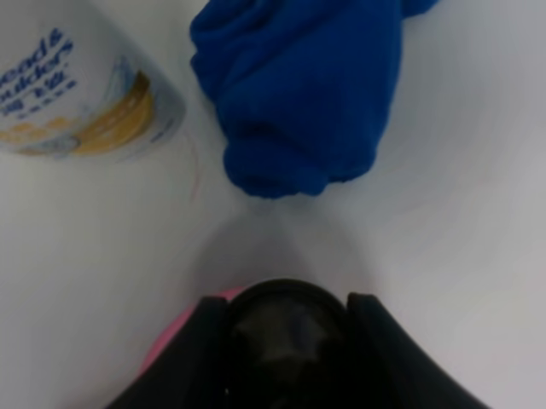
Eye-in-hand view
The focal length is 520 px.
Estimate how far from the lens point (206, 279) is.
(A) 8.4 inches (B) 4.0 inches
(A)
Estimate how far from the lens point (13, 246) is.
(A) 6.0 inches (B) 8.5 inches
(B)
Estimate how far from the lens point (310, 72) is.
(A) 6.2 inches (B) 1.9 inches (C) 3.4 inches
(A)
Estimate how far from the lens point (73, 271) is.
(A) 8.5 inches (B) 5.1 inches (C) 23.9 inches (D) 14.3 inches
(A)
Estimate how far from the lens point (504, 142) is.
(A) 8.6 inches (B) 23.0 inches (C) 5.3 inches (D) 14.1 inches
(A)
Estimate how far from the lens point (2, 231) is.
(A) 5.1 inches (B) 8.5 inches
(B)
